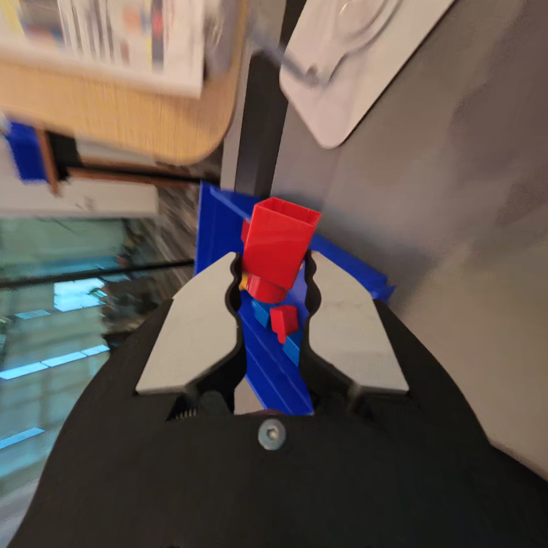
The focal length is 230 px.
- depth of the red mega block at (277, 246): 11.7 cm
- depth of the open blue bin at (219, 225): 40.3 cm
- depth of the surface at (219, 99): 16.3 cm
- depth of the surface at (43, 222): 361.8 cm
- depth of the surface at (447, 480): 4.3 cm
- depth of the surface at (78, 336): 474.2 cm
